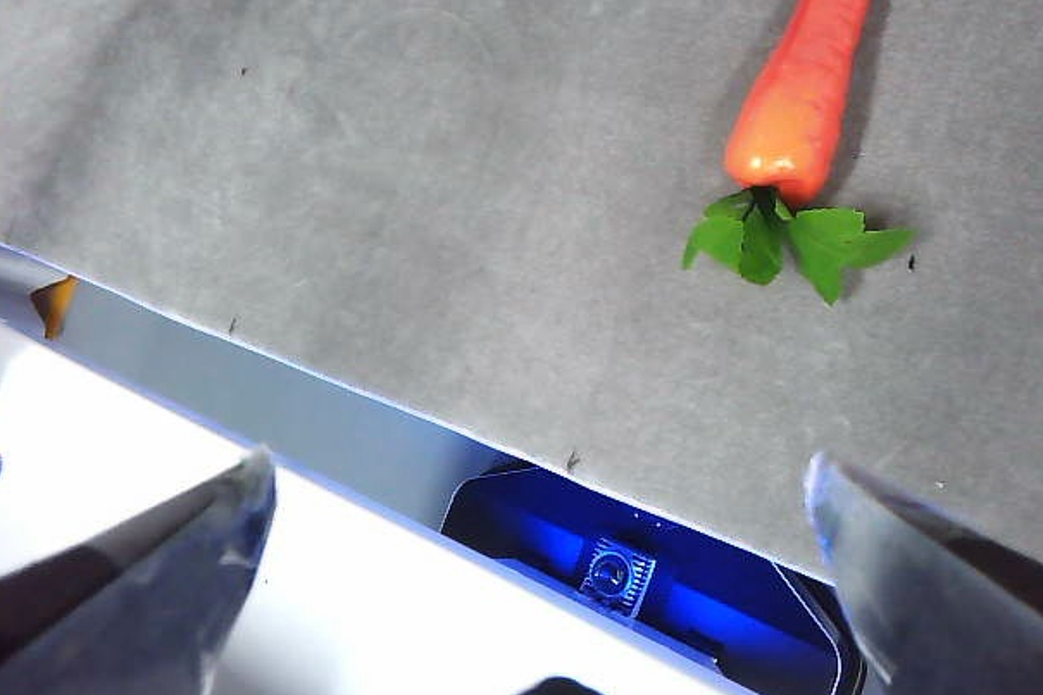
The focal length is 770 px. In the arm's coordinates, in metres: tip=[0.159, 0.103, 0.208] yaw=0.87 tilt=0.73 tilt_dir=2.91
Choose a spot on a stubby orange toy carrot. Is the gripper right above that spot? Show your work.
Stubby orange toy carrot: pixel (781, 147)
Spot straight below the gripper: (726, 514)
Error right in the picture ≈ 0.033 m
Error up in the picture ≈ 0.136 m
Picture right, in the arm's axes = (cos(yaw), sin(yaw)) = (cos(0.87), sin(0.87)) = (0.645, 0.764)
Picture up, in the arm's axes = (-sin(yaw), cos(yaw)) = (-0.764, 0.645)
Move = error right · picture right + error up · picture up = 0.033 · (0.645, 0.764) + 0.136 · (-0.764, 0.645) = (-0.083, 0.113) m
Goal = tip + move = (0.159, 0.103) + (-0.083, 0.113) = (0.076, 0.216) m
Length of the move = √((-0.083)² + 0.113²) = 0.140 m
Lined up (within 0.02 m)? 0.140 ≥ 0.02, so no
